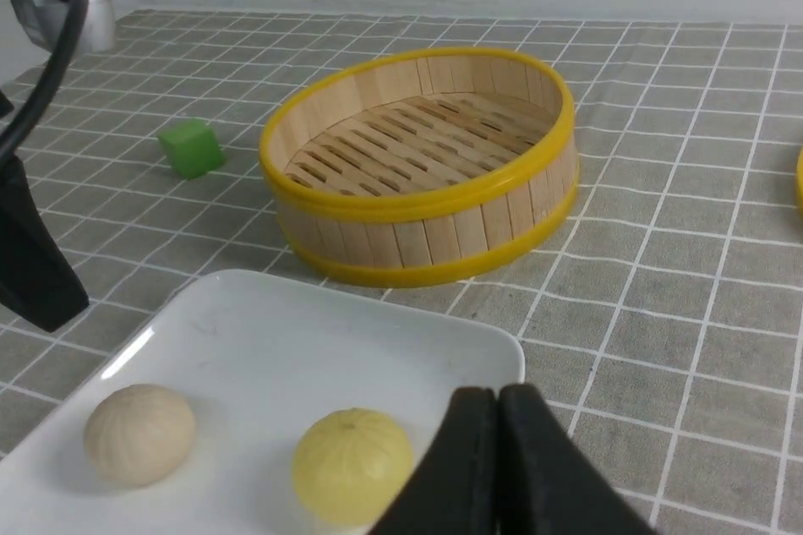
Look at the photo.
Should the camera swing left or right to carry the green cube at pixel (192, 147) away from the centre of the view?
right
To crop away whatever lies beyond the yellow bun at pixel (352, 462), on the side opposite the green cube at pixel (192, 147), which edge of the image would you trim, left or right?
right
